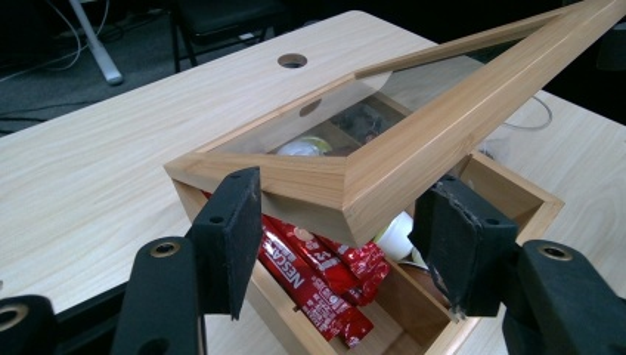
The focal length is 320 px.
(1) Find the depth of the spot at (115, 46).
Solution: About 1806 millimeters.
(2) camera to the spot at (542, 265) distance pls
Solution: About 55 millimeters.
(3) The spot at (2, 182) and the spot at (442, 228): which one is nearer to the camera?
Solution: The spot at (442, 228).
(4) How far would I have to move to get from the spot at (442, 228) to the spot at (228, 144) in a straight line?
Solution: About 231 millimeters.
